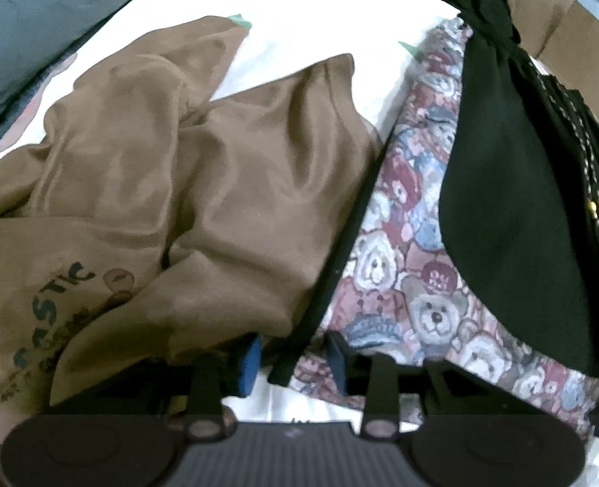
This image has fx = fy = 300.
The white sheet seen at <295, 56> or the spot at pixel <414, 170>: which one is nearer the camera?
The nearer one is the spot at pixel <414, 170>.
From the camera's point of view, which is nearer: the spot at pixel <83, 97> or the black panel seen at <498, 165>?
The spot at pixel <83, 97> is closest.
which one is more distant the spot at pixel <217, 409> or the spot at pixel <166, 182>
Farther: the spot at pixel <166, 182>
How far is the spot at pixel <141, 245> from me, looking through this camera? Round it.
Its depth is about 15 centimeters.
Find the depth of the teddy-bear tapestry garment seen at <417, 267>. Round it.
Close to 17 centimeters.
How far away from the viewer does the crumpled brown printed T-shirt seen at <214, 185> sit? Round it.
Depth: 15 centimeters.
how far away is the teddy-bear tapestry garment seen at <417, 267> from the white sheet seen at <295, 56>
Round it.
About 22 centimeters apart.
